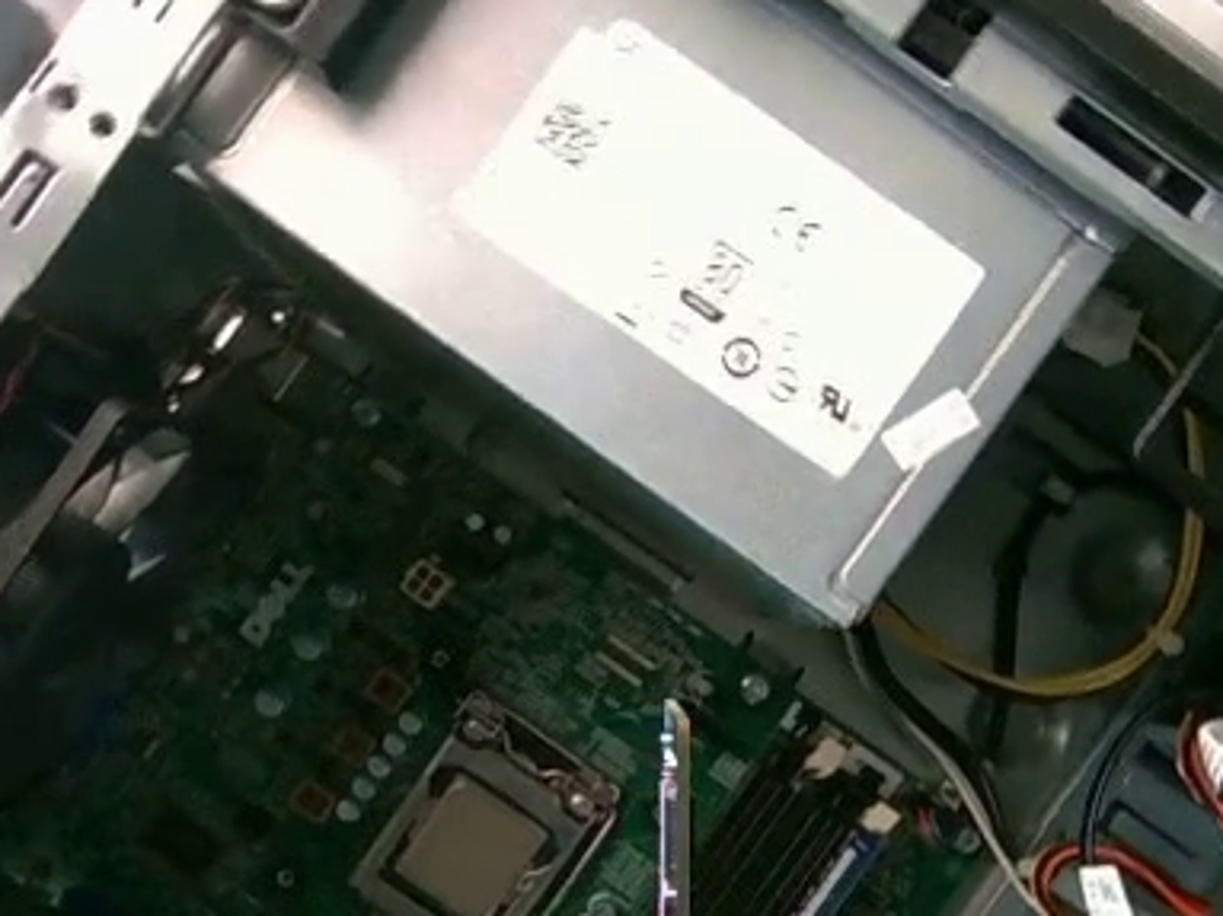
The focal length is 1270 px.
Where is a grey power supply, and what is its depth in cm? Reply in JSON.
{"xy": [633, 292], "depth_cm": 20.9}
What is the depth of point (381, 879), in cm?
34.7
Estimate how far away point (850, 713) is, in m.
0.359
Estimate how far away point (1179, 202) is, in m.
0.201
